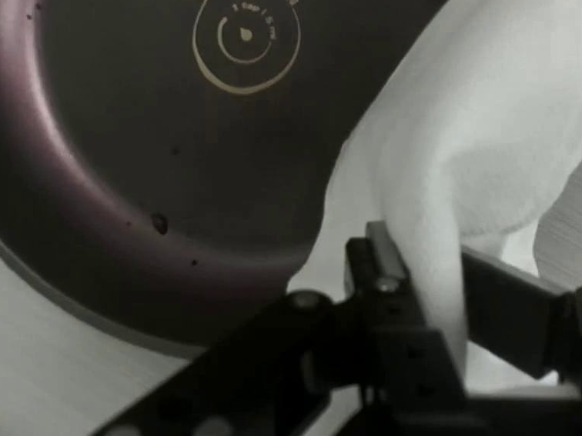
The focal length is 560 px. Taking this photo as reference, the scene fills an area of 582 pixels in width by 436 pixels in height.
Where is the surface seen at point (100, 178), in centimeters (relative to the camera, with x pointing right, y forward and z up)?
(-10.5, 31.4, 2.2)

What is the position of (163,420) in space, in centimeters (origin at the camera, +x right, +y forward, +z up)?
(-2.0, 9.0, -3.2)

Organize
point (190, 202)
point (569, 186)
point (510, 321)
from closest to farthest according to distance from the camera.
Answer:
point (510, 321) < point (569, 186) < point (190, 202)

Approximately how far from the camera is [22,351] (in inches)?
13.72

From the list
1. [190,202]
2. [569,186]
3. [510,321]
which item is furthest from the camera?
[190,202]

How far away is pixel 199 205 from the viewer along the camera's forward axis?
31.0 centimetres

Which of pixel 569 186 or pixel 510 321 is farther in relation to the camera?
pixel 569 186

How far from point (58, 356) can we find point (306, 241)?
16.8cm

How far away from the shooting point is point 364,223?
6.95 inches

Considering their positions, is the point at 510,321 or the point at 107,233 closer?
the point at 510,321

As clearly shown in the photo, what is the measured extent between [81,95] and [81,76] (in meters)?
0.010

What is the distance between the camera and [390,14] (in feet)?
0.911

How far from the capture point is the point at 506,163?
152 millimetres

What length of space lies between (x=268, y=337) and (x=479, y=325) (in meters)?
0.053

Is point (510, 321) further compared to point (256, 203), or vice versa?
point (256, 203)

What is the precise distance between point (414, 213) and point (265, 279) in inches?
6.82

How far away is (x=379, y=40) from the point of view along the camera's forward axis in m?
0.281

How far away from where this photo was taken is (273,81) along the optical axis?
0.961 feet

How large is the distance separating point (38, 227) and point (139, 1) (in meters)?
0.130

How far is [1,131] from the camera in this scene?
0.986 ft

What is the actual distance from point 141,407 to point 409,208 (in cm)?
8.2

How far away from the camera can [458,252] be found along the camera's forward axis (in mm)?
142

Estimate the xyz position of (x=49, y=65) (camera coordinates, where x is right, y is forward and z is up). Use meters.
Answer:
(-0.132, 0.311, 0.084)
